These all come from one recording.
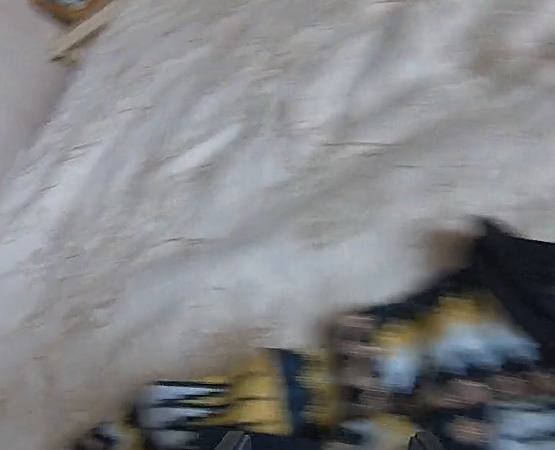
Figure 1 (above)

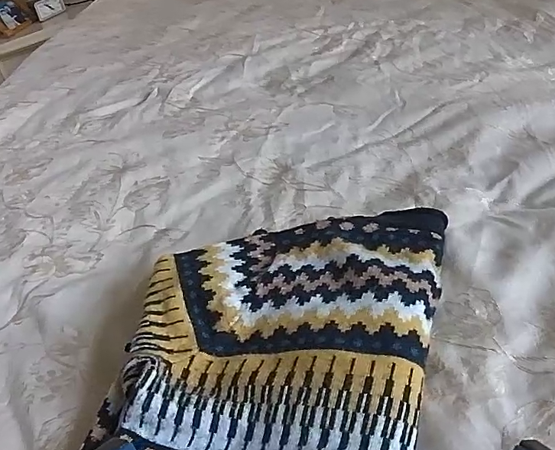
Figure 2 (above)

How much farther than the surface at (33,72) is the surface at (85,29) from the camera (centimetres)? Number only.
17.1
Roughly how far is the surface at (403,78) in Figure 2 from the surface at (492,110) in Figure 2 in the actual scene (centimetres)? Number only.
14.1
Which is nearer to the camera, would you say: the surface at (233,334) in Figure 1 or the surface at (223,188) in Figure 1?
surface at (233,334) in Figure 1
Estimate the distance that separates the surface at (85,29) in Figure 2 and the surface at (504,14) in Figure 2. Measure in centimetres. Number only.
92.2
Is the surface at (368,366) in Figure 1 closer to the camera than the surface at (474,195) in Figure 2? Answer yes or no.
Yes
